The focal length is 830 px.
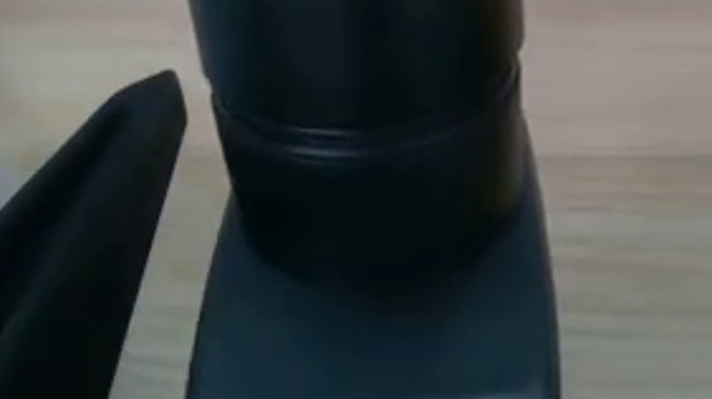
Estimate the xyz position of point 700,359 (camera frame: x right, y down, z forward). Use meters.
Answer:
(0.081, 0.038, 0.189)

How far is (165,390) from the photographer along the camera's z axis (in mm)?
205

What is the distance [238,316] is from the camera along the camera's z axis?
8.2cm

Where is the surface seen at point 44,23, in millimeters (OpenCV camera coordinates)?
(-133, -76, 367)

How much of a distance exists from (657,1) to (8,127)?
24.7cm

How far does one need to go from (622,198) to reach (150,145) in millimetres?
161

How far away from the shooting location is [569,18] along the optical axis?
1.021ft

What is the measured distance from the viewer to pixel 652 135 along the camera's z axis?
0.251 meters

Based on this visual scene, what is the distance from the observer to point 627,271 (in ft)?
0.695

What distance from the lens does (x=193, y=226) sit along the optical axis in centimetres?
25.0

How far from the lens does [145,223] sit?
108 millimetres

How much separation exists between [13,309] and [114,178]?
0.020m

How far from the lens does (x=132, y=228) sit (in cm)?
10.4

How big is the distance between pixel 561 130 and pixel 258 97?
0.205m

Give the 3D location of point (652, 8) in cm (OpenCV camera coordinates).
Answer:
(11.6, -7.4, 30.8)

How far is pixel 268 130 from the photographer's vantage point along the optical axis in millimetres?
70
